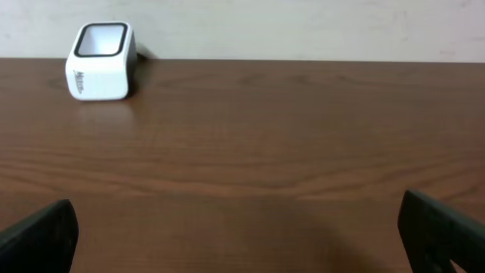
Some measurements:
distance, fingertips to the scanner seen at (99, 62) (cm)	41.9
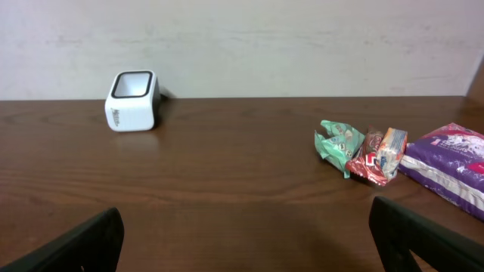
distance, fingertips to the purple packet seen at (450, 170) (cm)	33.1
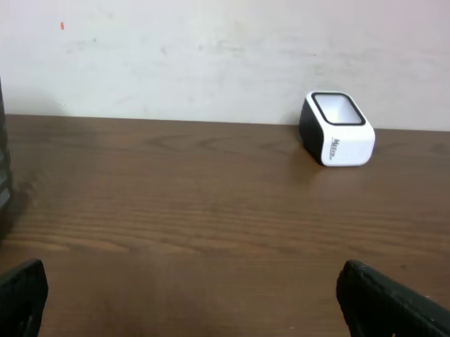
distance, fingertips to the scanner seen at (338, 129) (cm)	44.3
